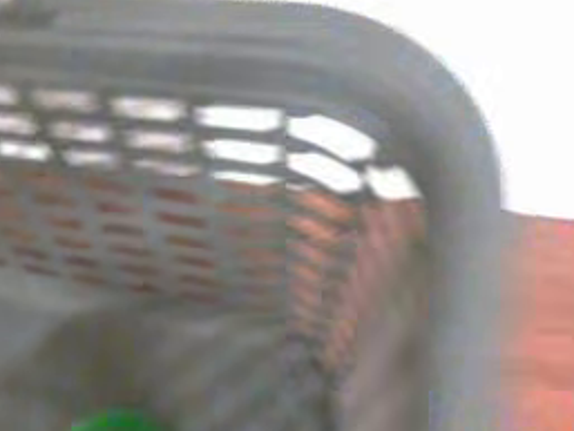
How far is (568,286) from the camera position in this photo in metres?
0.50

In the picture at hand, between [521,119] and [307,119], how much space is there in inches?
7.58

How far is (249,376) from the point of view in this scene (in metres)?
0.44

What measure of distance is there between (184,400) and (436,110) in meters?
0.27

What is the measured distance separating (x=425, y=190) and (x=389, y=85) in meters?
0.04

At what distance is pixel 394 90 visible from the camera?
0.775 feet

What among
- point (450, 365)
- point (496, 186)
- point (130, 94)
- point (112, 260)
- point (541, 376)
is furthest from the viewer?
point (541, 376)

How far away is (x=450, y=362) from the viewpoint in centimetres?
19.8

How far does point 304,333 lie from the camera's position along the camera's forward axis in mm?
450

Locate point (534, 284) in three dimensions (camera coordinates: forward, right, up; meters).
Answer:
(0.498, 0.152, -0.044)

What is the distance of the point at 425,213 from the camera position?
228 millimetres

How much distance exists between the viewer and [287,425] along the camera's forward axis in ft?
1.41

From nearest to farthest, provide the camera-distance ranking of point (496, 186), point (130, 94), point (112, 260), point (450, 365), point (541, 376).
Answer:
point (450, 365), point (496, 186), point (130, 94), point (112, 260), point (541, 376)

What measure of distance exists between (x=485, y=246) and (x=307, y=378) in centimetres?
25.0

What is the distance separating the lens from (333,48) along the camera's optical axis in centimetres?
24.2

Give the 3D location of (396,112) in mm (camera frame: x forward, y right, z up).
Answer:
(237, 32, 32)

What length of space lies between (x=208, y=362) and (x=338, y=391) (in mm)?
78

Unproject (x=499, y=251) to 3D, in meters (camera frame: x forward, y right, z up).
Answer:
(0.214, 0.056, -0.010)

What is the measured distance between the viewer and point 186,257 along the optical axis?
0.40 meters

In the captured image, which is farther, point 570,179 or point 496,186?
point 570,179

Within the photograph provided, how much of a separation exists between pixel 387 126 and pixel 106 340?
28.0 cm

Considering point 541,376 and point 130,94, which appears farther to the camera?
point 541,376

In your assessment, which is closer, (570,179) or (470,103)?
(470,103)
